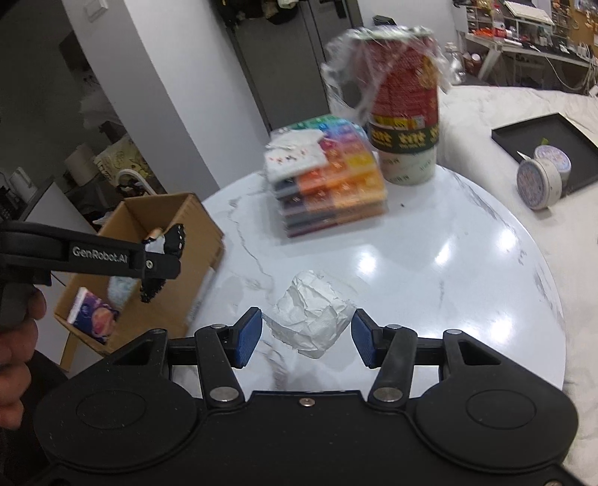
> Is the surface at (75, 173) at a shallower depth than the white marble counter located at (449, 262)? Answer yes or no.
no
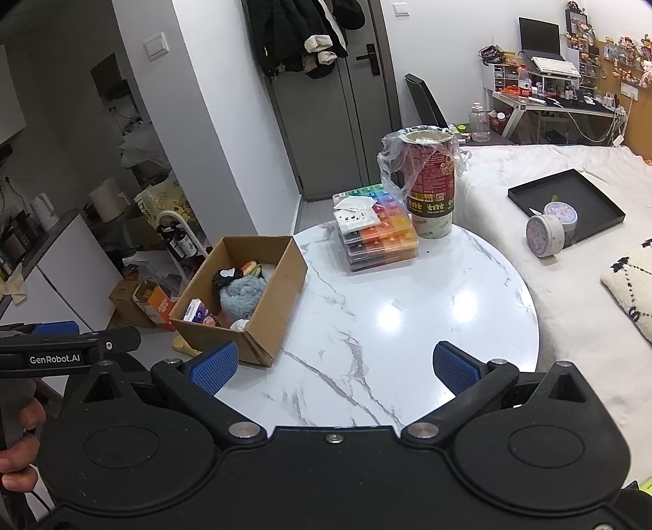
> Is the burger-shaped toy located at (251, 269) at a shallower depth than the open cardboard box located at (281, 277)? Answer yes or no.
no
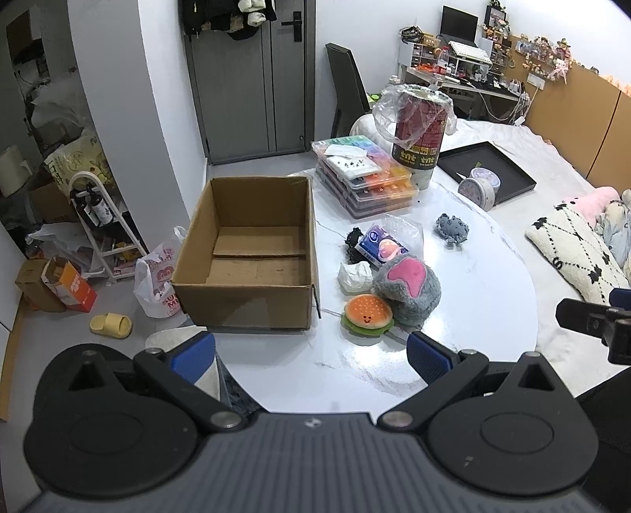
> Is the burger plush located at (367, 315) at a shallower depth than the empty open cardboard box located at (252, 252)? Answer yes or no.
yes
